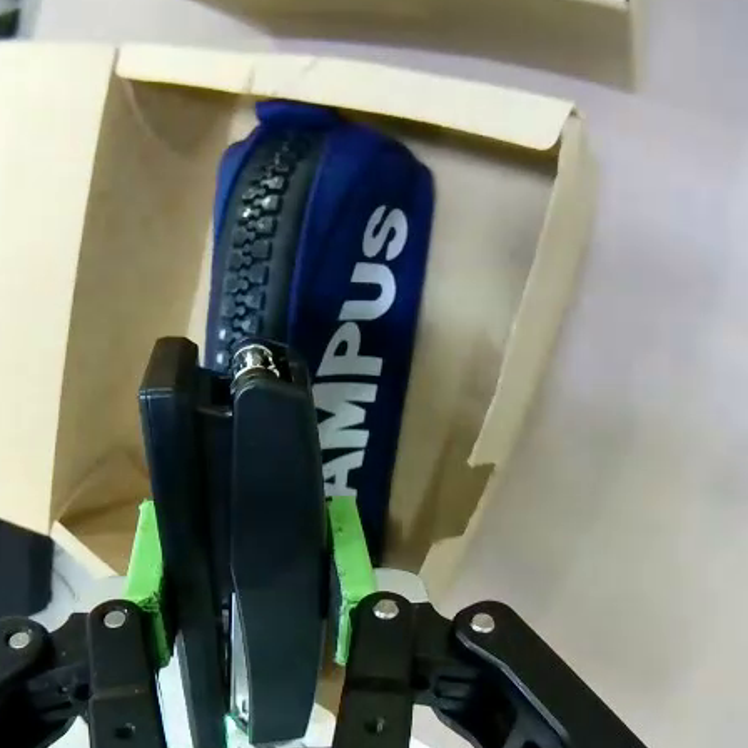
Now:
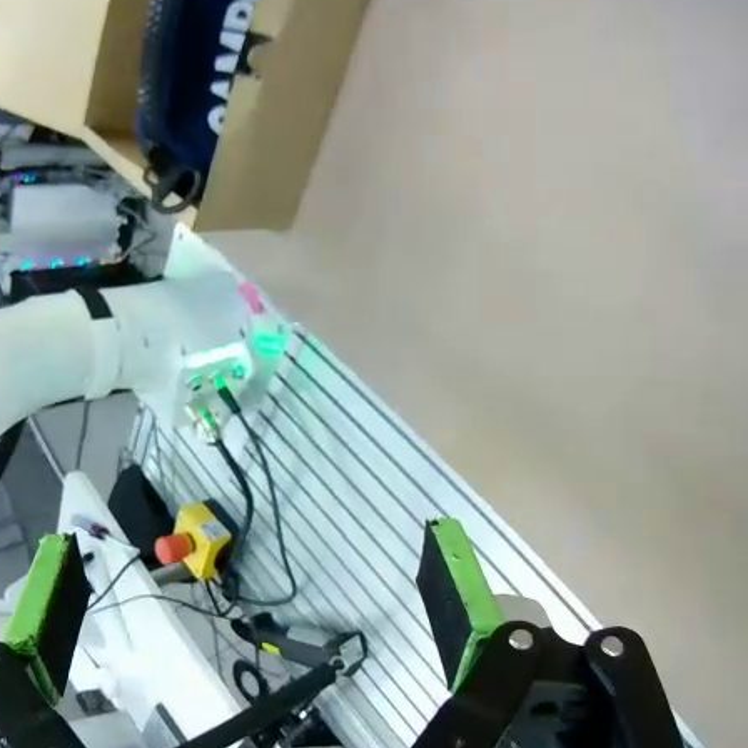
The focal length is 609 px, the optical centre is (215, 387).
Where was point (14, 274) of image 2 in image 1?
out of view
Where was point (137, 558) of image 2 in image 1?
out of view
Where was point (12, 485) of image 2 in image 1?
out of view
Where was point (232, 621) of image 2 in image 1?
out of view
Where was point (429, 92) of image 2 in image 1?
[674, 478]
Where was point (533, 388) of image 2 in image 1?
out of view
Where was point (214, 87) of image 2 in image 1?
hidden
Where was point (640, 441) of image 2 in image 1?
out of view
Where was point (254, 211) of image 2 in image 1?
hidden
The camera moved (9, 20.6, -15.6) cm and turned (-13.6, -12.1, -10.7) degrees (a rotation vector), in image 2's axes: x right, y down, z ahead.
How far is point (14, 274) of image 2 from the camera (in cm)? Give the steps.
In image 1: out of view, so can't triangulate
Depth by eye ≈ 206.9 cm
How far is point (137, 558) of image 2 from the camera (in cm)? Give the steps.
In image 1: out of view, so can't triangulate
Depth by eye ≈ 83.3 cm
